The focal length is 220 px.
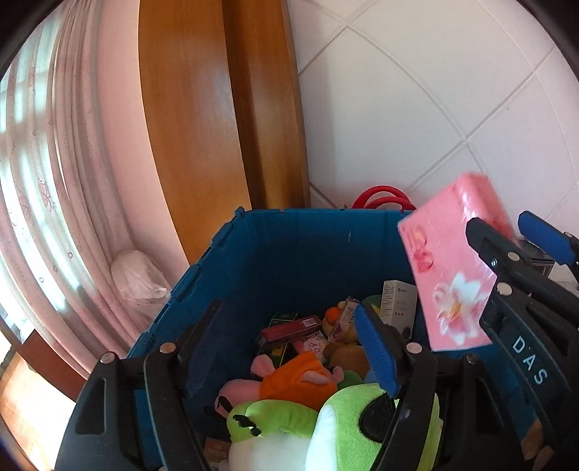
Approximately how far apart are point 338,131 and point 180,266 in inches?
37.69

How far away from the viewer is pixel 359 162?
0.505 m

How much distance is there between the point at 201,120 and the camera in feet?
1.343

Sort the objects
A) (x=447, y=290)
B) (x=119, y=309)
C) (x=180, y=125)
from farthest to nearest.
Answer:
1. (x=119, y=309)
2. (x=180, y=125)
3. (x=447, y=290)

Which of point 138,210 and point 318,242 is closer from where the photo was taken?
point 318,242

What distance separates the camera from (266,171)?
48.4cm

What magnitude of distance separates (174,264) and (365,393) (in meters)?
1.131

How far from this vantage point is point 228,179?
18.63 inches

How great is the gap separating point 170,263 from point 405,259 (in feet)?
3.542

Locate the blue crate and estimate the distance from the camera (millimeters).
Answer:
(301,250), 424 millimeters

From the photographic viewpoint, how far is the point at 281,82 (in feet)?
1.188

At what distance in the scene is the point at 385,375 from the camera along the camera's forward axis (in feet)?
0.230

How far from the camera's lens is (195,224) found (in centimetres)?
58.7

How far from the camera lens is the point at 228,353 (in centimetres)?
32.2

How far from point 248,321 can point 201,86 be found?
19.34 inches

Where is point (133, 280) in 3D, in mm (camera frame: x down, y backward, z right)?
(157, -805, -685)

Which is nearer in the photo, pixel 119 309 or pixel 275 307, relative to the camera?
pixel 275 307

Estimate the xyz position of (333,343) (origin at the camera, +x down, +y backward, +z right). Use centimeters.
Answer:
(17.2, -36.2, 7.9)
